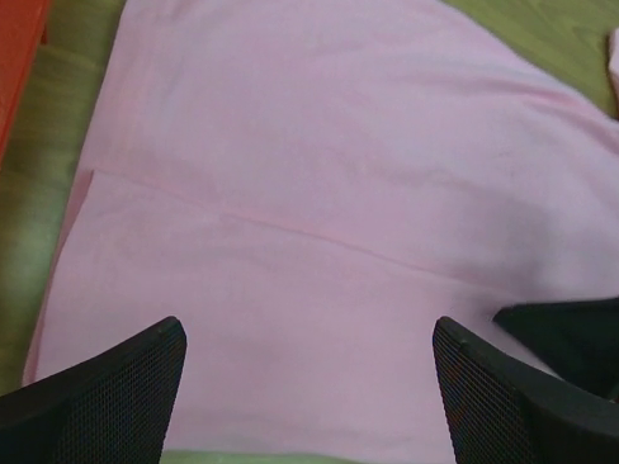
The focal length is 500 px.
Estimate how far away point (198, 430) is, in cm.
26.6
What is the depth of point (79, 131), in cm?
24.7
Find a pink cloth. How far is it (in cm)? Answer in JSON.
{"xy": [325, 166], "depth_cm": 31.1}
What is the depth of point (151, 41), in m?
0.263
